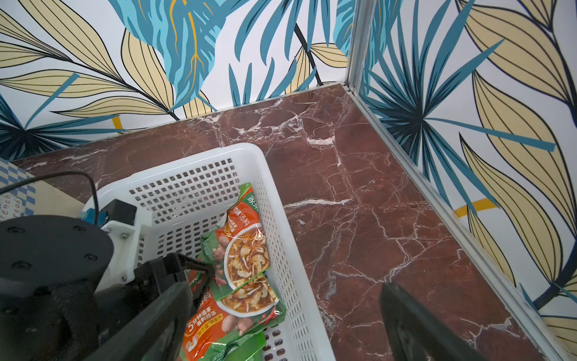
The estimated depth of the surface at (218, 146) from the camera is 49.1 cm.
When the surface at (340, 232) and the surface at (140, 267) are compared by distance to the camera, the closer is the surface at (140, 267).
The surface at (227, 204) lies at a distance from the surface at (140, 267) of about 18.6 cm.
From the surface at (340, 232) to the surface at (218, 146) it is 33.3 cm.
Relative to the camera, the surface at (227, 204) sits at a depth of 38.3 cm.
